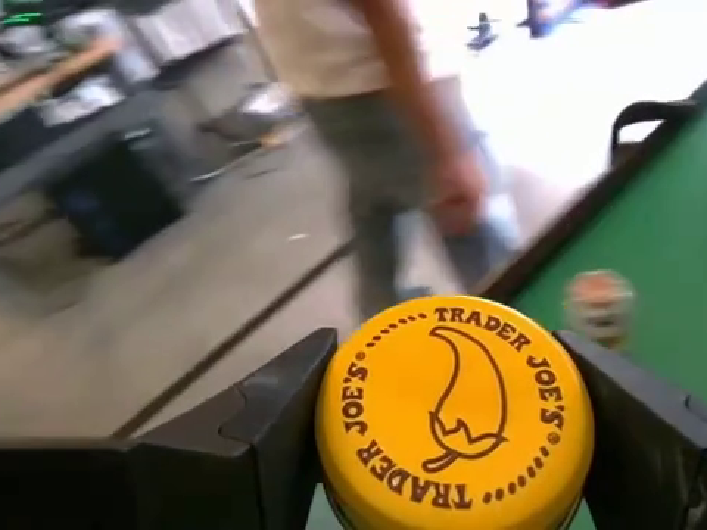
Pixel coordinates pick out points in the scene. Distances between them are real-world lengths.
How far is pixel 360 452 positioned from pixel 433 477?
1.2 cm

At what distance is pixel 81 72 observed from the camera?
2611mm

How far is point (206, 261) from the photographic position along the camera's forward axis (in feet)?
7.129

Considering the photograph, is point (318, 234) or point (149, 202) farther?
point (149, 202)

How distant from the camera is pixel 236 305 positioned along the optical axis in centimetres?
188.5

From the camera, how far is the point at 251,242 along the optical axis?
216.0cm

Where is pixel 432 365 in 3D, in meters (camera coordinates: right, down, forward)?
(0.014, 0.018, 0.083)

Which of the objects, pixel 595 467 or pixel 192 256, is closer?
pixel 595 467

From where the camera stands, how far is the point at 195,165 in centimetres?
279.2

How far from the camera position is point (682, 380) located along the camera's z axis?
0.993 feet

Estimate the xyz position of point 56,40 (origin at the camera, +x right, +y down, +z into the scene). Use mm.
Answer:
(-1472, -1121, 2530)

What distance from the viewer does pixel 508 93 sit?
2189 millimetres

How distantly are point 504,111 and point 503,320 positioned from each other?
2222 millimetres

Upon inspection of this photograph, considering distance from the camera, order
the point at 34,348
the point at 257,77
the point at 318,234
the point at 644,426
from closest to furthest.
the point at 644,426 < the point at 318,234 < the point at 34,348 < the point at 257,77

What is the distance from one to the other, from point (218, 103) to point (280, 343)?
220.2cm

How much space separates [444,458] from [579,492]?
2.2 cm

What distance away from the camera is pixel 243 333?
175.1cm

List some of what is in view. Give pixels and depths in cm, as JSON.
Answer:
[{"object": "yellow-lidded spice jar", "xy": [454, 420], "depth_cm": 7.5}]
